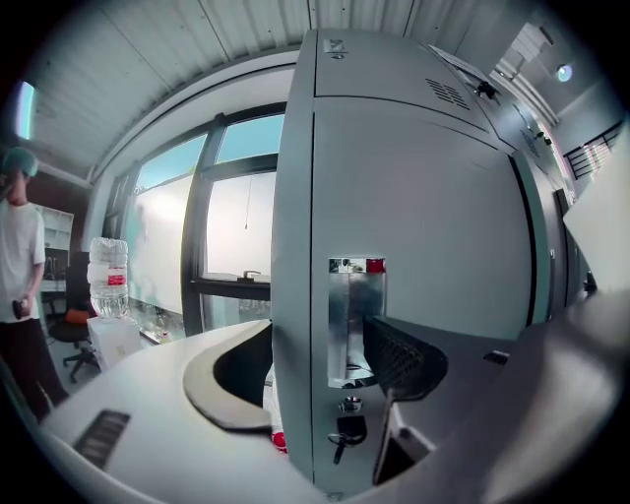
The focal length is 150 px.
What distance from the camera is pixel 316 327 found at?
0.095m

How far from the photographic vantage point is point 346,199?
9.8 cm

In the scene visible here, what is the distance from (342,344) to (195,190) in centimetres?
136.3

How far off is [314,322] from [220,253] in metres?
1.056

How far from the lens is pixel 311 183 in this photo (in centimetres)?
9.9

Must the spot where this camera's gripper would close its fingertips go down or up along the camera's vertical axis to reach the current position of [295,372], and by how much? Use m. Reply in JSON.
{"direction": "down", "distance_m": 0.044}

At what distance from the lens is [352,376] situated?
0.085 metres

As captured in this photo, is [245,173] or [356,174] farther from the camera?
[245,173]

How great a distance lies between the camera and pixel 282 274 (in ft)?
0.339

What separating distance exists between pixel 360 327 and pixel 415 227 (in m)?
0.079

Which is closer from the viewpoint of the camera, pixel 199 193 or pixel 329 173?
pixel 329 173

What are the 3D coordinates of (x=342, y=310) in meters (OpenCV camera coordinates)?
(0.016, 0.040, 0.090)

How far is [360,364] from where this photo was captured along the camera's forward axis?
0.278 ft

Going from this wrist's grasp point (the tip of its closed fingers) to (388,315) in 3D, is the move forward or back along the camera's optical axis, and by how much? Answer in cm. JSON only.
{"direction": "back", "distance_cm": 2.3}

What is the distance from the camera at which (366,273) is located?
9.2cm

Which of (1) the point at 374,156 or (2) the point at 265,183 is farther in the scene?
(2) the point at 265,183

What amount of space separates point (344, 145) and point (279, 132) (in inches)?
49.59

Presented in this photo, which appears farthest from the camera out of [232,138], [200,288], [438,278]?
[232,138]

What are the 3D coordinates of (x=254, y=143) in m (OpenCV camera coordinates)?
(-0.500, -0.846, 0.993)

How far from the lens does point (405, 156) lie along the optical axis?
98 mm

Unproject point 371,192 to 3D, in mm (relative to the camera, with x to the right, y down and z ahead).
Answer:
(39, -40, 98)

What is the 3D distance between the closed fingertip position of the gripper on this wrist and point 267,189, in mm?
960

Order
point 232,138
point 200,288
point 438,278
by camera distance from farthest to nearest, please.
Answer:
point 232,138
point 200,288
point 438,278

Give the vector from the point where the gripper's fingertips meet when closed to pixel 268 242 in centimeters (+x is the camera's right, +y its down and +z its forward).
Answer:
(-30.3, -8.9, 76.5)

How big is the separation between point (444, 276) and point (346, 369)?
0.318 feet

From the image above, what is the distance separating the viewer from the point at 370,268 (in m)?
0.092

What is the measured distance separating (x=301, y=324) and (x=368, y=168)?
123 millimetres
